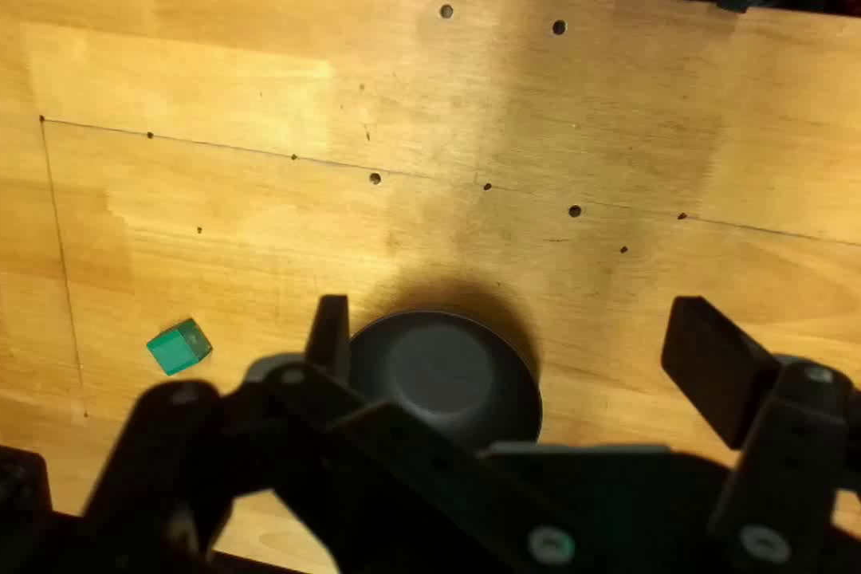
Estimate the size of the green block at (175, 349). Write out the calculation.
Physical size ≈ 5.0 cm
Opposite edges: (158, 362), (202, 332)
Apparent size = √((202 − 158)² + (362 − 332)²) = 53 px
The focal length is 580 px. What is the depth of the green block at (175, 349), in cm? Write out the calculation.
Distance = focal length × physical size / apparent size = 580 × 5.0 / 53 = 54.7 cm
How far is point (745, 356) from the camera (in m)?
0.13
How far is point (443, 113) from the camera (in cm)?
47.3
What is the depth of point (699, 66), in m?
0.42
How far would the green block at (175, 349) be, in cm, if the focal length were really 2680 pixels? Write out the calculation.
Distance = focal length × physical size / apparent size = 2680 × 5.0 / 53 = 252.8 cm
